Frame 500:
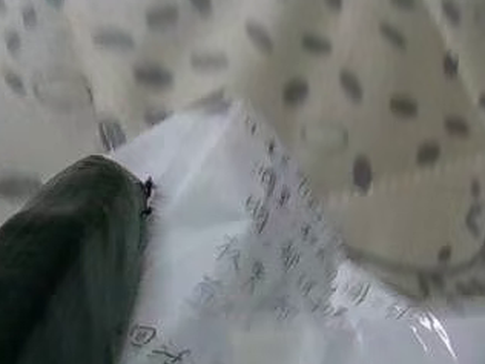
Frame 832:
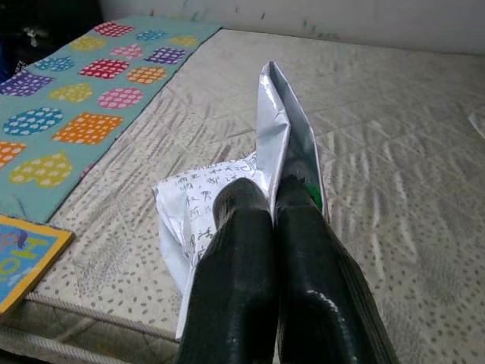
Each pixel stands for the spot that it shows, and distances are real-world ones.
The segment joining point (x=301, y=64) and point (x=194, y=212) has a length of 116.6 cm.
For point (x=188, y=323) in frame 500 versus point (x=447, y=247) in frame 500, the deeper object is point (x=447, y=247) in frame 500.
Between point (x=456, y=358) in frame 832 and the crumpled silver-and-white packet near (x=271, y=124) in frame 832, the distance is 51.0 cm.
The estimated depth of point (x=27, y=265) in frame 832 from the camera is 51.8 cm.
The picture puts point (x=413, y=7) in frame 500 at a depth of 17.3 cm.
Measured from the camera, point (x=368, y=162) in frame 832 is 75.8 cm away.
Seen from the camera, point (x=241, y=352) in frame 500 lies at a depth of 9.8 cm.
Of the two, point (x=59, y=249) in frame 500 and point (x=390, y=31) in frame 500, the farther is point (x=390, y=31) in frame 500.
